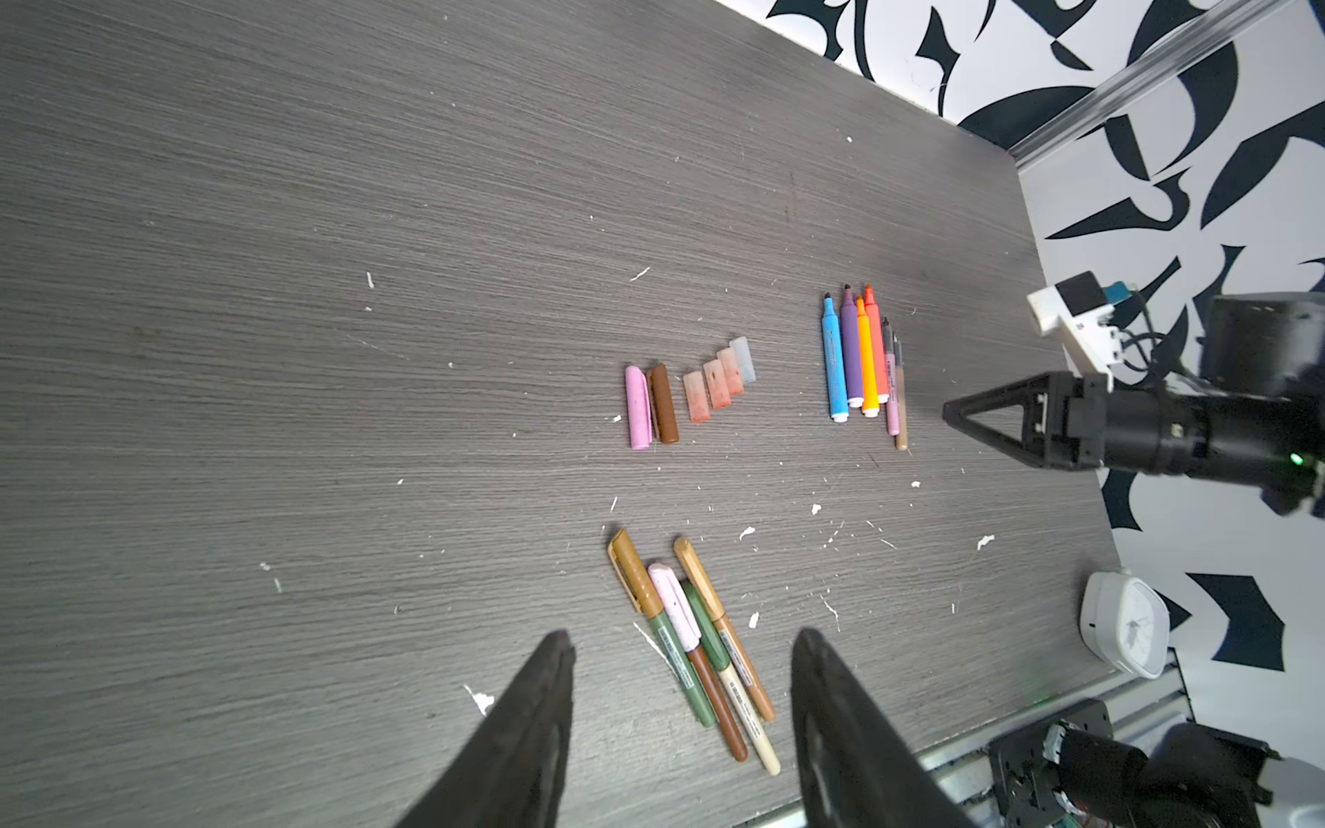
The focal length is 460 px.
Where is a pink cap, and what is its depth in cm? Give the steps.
Pixel: (637, 386)
Endpoints: (635, 366), (642, 450)
Size in pixels = sqrt((642 - 635)^2 + (450 - 366)^2) = 84 px
True size: about 5.9 cm
Depth = focal length * true size / size in pixels = 460 * 5.9 / 84 = 32.3 cm
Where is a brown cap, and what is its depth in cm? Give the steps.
Pixel: (623, 556)
Endpoints: (613, 536), (654, 617)
Size in pixels = sqrt((654 - 613)^2 + (617 - 536)^2) = 91 px
True size: about 5.8 cm
Depth = focal length * true size / size in pixels = 460 * 5.8 / 91 = 29.3 cm
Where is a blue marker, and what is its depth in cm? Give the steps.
Pixel: (839, 409)
Endpoints: (827, 294), (840, 422)
Size in pixels = sqrt((840 - 827)^2 + (422 - 294)^2) = 129 px
True size: about 12.2 cm
Depth = focal length * true size / size in pixels = 460 * 12.2 / 129 = 43.5 cm
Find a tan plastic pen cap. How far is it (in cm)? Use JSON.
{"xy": [683, 547], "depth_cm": 33.1}
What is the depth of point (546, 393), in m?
0.325
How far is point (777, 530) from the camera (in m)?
0.382
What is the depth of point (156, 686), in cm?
21.3
